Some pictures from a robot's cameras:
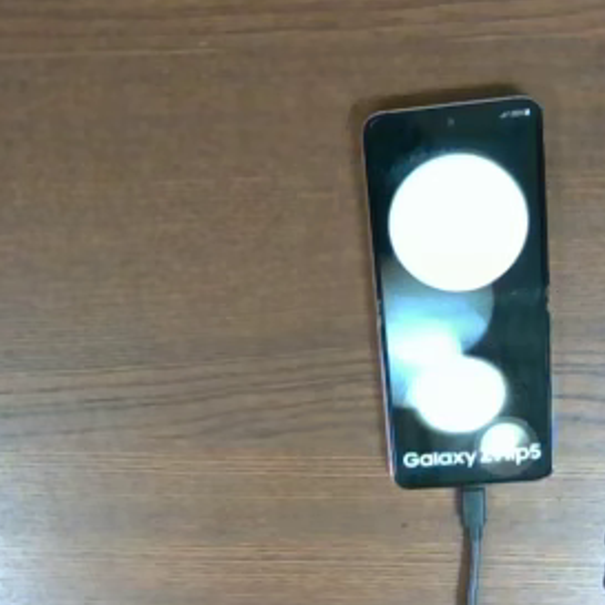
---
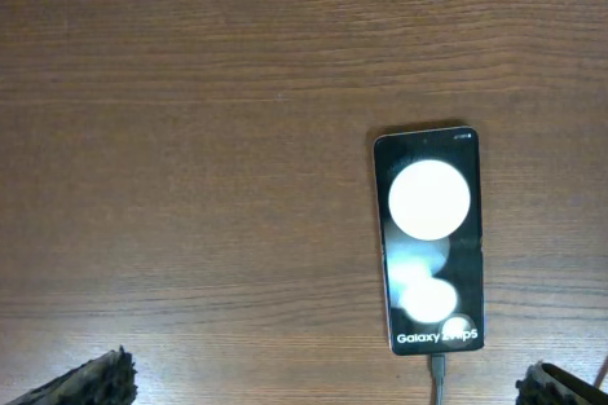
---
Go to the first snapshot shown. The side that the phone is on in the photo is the right.
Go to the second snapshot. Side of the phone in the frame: right.
